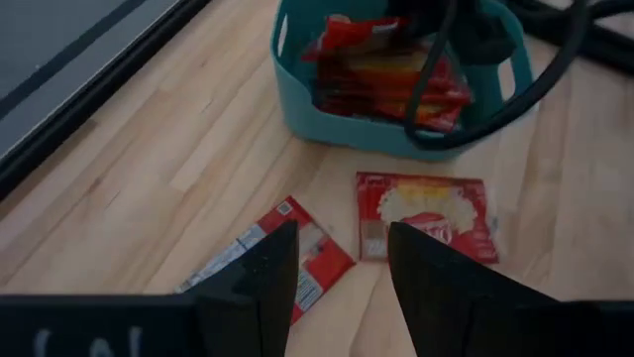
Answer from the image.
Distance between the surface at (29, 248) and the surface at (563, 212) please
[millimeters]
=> 592 mm
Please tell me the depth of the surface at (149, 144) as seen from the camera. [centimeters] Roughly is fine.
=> 36 cm
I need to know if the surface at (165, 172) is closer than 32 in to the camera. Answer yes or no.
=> yes
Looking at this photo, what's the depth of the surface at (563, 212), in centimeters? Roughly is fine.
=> 40 cm
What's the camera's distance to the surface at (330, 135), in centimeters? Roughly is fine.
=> 37 cm
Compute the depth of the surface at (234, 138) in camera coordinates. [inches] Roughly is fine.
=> 15 in
